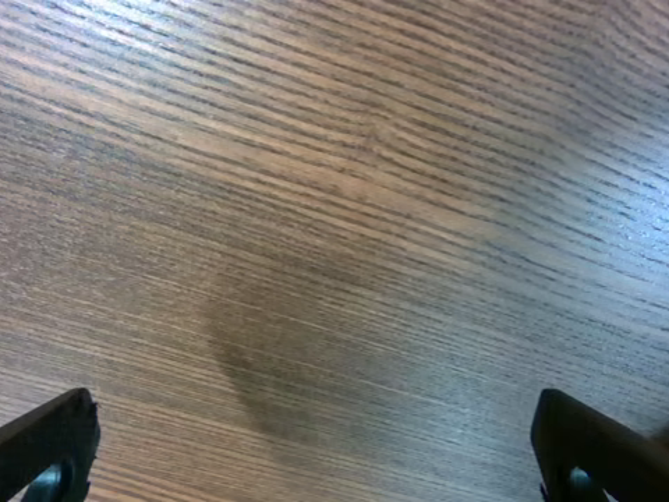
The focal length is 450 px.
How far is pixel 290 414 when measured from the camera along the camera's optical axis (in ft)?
0.49

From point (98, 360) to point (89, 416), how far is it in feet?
0.18

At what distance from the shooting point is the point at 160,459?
6.27 inches

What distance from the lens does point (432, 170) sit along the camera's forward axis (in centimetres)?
11.4

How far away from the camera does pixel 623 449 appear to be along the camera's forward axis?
2.76 inches

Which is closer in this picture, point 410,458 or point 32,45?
point 32,45

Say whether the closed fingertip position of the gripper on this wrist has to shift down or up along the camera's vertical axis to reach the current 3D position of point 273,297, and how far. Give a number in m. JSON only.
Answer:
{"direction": "up", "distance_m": 0.021}

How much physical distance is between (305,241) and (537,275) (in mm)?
64

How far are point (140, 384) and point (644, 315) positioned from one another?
0.15 meters

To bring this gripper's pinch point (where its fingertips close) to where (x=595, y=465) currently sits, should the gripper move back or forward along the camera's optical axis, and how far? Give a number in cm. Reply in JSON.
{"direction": "back", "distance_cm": 1.9}

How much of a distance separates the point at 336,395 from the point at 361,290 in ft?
0.13

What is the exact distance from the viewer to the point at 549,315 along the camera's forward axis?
132 millimetres

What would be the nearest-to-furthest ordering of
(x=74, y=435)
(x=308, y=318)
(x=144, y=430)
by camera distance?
(x=74, y=435) → (x=308, y=318) → (x=144, y=430)

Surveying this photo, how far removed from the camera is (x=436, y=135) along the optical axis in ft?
0.36

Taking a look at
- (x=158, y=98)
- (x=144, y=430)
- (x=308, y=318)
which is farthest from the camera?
(x=144, y=430)

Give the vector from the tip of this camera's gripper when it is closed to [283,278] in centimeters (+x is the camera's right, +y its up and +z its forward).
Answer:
(-1.0, 2.6, 3.2)

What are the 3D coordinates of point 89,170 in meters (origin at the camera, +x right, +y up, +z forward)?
(-0.063, 0.021, 0.114)

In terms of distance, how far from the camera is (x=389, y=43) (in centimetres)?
10.2

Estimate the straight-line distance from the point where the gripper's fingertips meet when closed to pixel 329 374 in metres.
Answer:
0.05

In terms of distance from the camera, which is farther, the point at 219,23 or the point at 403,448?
the point at 403,448

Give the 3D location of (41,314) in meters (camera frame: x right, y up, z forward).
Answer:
(-0.089, -0.019, 0.133)

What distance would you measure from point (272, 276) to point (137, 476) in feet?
0.33

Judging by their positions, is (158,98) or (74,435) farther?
(158,98)

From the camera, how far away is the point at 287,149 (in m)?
0.11

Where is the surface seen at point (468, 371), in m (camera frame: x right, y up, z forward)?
(0.041, -0.037, 0.141)

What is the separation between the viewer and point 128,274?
4.99 inches

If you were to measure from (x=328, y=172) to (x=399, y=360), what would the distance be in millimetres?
63
